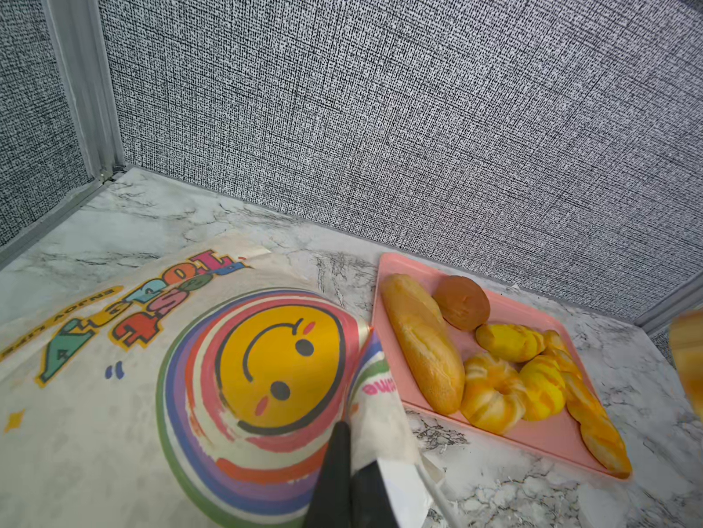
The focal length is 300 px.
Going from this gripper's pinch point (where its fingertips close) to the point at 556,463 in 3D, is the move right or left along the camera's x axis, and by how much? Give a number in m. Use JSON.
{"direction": "right", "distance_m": 0.263}

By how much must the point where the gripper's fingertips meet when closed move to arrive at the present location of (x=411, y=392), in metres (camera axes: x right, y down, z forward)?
(0.078, 0.099, 0.278)

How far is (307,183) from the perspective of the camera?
54.4 centimetres

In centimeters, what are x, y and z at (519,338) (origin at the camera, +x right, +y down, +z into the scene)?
(25.8, 10.7, 45.4)

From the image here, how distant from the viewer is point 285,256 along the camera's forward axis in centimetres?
46.2

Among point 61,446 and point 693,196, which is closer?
point 61,446

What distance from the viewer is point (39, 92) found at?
1.247 ft

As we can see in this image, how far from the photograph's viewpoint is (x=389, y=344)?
41.1 centimetres

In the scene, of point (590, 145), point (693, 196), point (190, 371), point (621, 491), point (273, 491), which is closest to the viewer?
point (273, 491)

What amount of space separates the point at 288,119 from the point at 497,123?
338 mm

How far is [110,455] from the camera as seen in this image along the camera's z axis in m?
0.103

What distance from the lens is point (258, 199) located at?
55.8 cm

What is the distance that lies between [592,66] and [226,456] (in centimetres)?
60.2

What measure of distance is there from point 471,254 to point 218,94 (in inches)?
21.44

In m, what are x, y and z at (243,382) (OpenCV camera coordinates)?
(-0.041, 0.042, 0.109)

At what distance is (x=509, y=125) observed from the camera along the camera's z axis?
1.583ft

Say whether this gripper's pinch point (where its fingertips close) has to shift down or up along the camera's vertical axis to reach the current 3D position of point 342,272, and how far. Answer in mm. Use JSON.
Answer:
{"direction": "up", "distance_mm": 40}

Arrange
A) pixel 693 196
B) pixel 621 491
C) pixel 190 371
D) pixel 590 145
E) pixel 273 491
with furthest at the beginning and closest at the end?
pixel 693 196 → pixel 590 145 → pixel 621 491 → pixel 190 371 → pixel 273 491

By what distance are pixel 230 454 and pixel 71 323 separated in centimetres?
11.6

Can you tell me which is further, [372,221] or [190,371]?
[372,221]

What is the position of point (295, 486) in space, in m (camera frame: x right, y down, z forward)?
(-0.017, 0.064, 0.089)

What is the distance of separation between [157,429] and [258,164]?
486 millimetres

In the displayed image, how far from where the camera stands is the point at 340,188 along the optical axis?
550 millimetres

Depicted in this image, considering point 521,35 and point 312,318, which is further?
point 521,35

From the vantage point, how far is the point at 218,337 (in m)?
0.122

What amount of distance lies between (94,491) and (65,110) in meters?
0.539

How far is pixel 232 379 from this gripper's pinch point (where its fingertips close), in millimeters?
48
